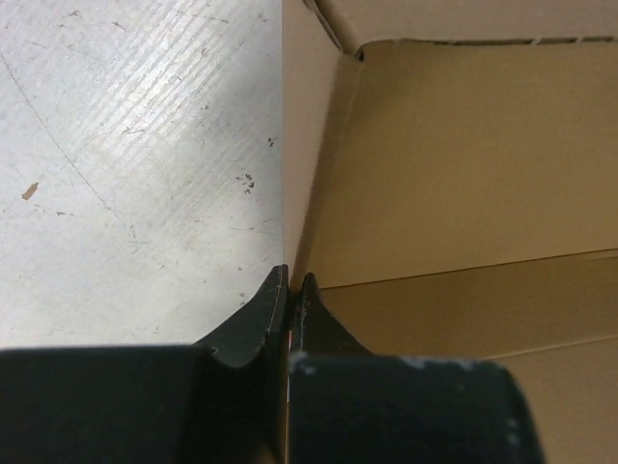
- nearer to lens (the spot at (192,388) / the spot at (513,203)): The spot at (192,388).
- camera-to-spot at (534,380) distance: 0.205 meters.
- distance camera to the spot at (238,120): 0.194 meters.
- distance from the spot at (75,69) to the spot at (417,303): 0.217 meters.
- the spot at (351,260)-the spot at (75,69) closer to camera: The spot at (75,69).
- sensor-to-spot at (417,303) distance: 0.231 meters.
